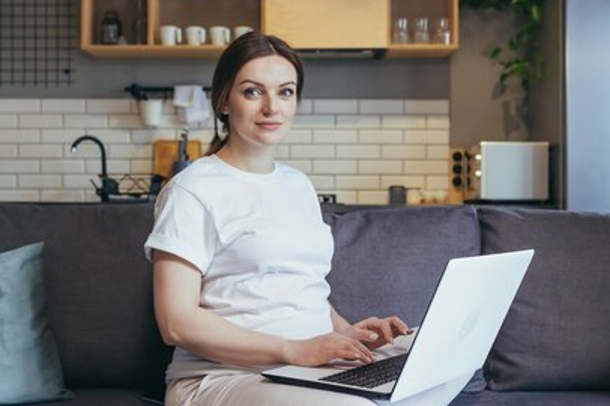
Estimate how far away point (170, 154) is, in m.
5.539
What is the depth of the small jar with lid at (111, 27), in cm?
540.8
